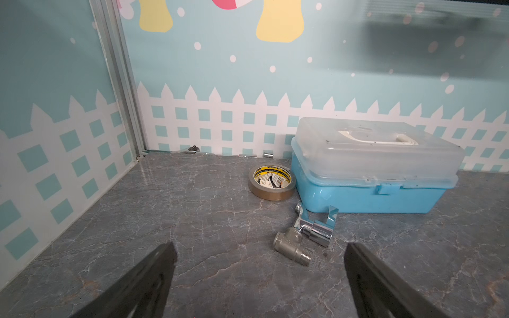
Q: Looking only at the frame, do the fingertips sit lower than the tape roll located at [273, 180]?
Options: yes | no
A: yes
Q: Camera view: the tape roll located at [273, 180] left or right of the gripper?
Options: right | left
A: right
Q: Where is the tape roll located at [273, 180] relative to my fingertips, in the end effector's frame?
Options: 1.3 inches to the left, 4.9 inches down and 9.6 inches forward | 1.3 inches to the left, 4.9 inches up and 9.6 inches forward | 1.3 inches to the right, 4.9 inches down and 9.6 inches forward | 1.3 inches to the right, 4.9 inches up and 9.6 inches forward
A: 1.3 inches to the right, 4.9 inches down and 9.6 inches forward
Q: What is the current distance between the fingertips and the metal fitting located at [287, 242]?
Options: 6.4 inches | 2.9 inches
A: 6.4 inches
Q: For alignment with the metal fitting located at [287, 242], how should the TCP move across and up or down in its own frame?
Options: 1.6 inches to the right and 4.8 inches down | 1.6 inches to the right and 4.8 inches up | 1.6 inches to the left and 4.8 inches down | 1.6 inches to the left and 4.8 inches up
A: 1.6 inches to the right and 4.8 inches down
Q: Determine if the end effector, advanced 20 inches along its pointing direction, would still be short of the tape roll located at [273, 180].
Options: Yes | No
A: No
